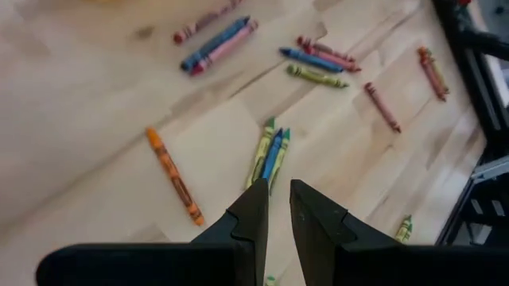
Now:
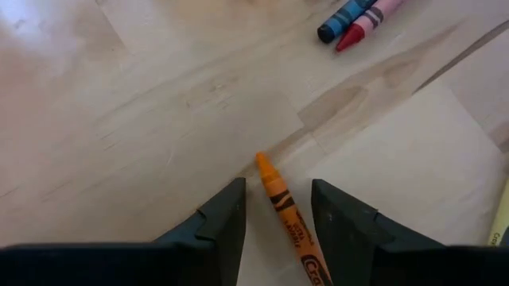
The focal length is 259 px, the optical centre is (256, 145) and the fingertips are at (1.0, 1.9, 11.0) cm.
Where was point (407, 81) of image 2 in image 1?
[223, 94]
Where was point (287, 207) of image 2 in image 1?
[164, 154]
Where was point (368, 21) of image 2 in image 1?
[205, 62]
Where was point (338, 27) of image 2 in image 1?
[190, 63]
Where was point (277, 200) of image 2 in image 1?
[158, 150]
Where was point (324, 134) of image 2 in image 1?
[182, 118]
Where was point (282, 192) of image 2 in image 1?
[160, 146]
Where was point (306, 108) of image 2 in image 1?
[174, 104]
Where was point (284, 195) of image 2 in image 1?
[162, 148]
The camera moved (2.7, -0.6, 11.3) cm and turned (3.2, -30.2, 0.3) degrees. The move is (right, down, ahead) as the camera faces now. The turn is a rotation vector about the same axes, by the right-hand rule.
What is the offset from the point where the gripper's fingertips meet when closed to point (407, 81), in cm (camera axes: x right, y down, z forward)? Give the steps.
Same point in image 1: (223, 94)
Lens distortion: too large to triangulate
Estimated depth: about 11.5 cm
Right of the camera = (x - centre x) * depth / focal length = (407 - 256) * 11.5 / 259 = 6.7 cm
Down from the camera = (y - centre y) * depth / focal length = (81 - 145) * 11.5 / 259 = -2.8 cm
Offset = (right, down, depth) - fingertips = (6.7, -2.8, 11.5) - (1.0, 1.9, 11.0) = (5.7, -4.7, 0.5) cm
Would closing now pinch that exact spot? no
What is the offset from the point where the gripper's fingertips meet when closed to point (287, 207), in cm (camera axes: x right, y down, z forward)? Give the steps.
Same point in image 1: (164, 154)
Lens distortion: small
Corrected for the turn = (164, 154) rotated by (-3.2, 30.2, -0.3) degrees = (305, 168)
Disparity in y = 168 - 207 = -39 px
Pixels from centre = 168 - 145 = 23 px
Depth = (focal length * move down - pixels from centre * move ahead) / disparity = (259 * (-0.6) - 23 * 11.3) / (-39) = (-155.4 - 259.9) / (-39) = -415.3 / (-39) = 10.6 cm
Right of the camera = (x - centre x) * depth / focal length = (287 - 256) * 10.6 / 259 = 1.3 cm
Down from the camera = (y - centre y) * depth / focal length = (207 - 145) * 10.6 / 259 = 2.5 cm
Offset = (right, down, depth) - fingertips = (1.3, 2.5, 10.6) - (1.0, 1.9, 11.0) = (0.3, 0.6, -0.4) cm
Would closing now pinch that exact spot? yes
